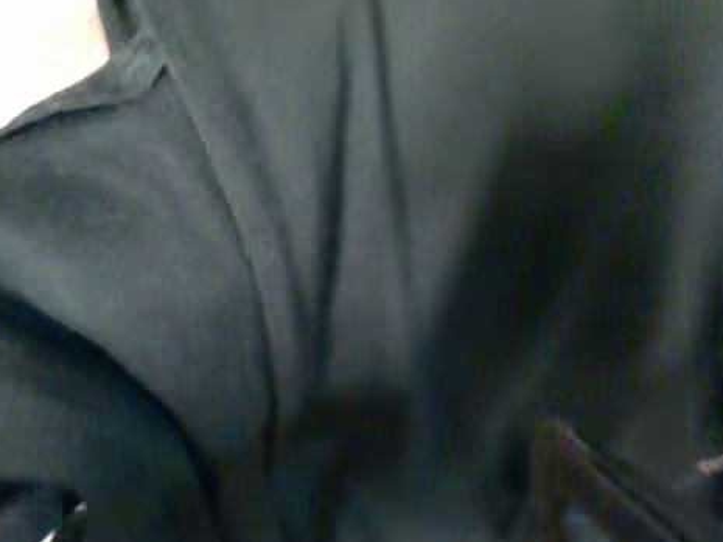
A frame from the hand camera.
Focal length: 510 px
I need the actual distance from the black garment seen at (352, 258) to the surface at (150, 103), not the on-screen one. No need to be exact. 85 millimeters or so.
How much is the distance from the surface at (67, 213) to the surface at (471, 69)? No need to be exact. approx 136 millimeters
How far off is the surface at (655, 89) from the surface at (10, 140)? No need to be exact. roughly 211 millimeters
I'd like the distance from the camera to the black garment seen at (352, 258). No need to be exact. I'd say 169 millimeters.
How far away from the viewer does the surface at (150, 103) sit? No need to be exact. Estimated at 163 millimeters.
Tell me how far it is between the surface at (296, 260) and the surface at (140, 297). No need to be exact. Roughly 50 millimeters.
